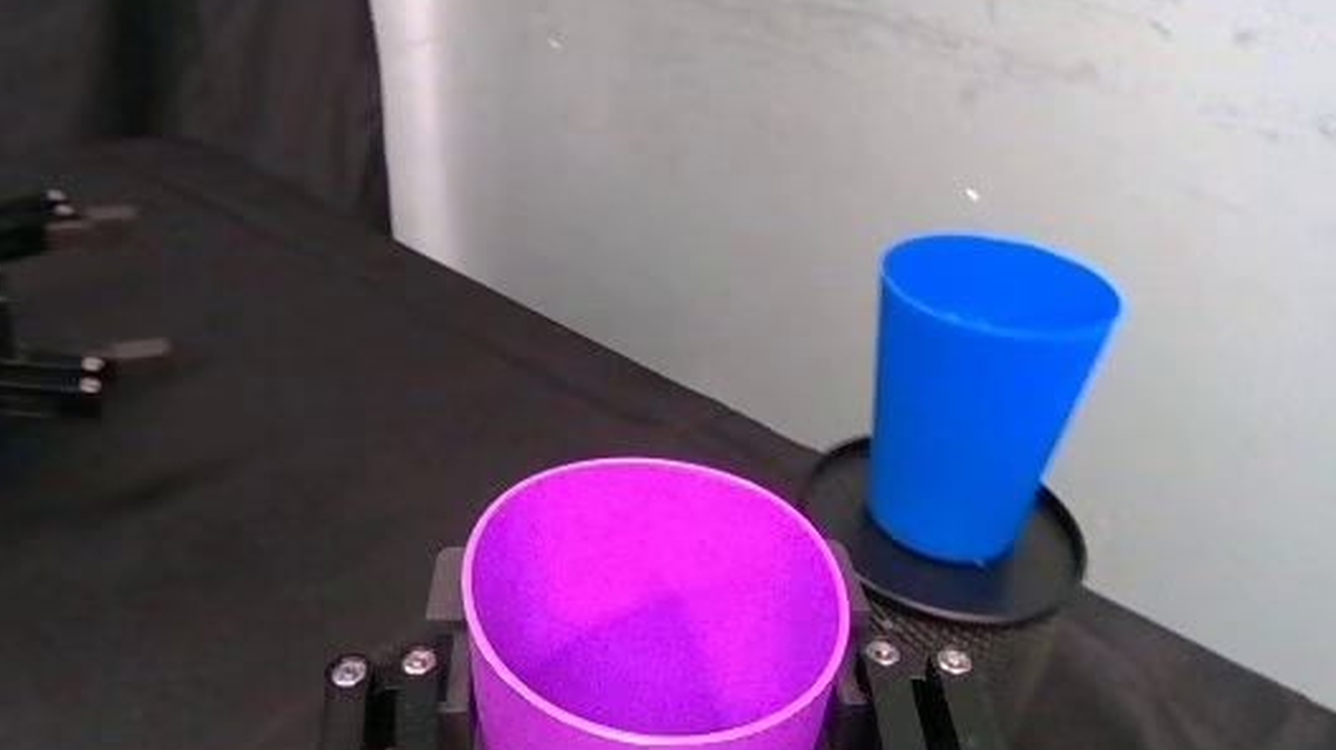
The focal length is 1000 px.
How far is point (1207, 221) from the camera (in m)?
0.605
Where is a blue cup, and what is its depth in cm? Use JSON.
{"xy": [982, 355], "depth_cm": 25.2}
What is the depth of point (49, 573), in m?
0.397
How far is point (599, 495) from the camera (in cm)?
15.9
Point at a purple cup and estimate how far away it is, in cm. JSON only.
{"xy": [655, 604], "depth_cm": 16.3}
